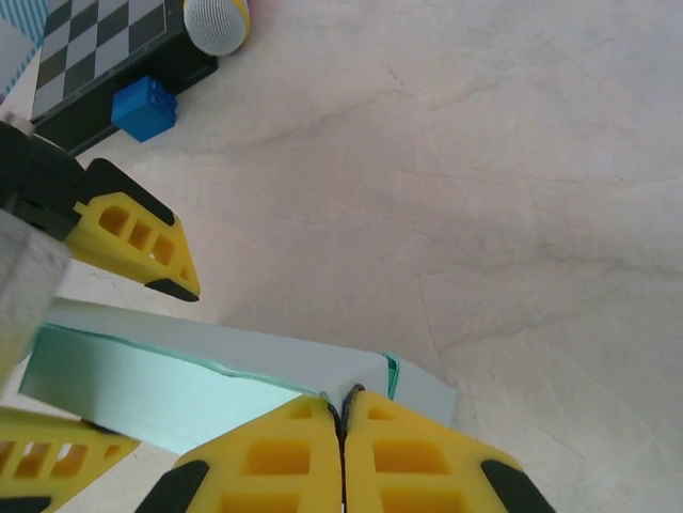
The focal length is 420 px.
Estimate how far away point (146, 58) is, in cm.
34.1
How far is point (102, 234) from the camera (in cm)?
14.8
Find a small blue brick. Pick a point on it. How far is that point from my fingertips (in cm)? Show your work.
Where the fingertips would meet: pixel (343, 416), depth ~ 9.3 cm
Small blue brick: pixel (143, 107), depth ~ 33.7 cm
Ahead = object depth - fingertip depth = 33.7 - 9.3 = 24.4 cm
Right of the fingertips ~ -15.8 cm
Down from the fingertips ~ -15.7 cm
Distance = sqrt(ahead**2 + right**2 + down**2) = sqrt(24.4**2 + (-15.8)**2 + (-15.7)**2) = 33.0 cm
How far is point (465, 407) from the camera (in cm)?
19.3
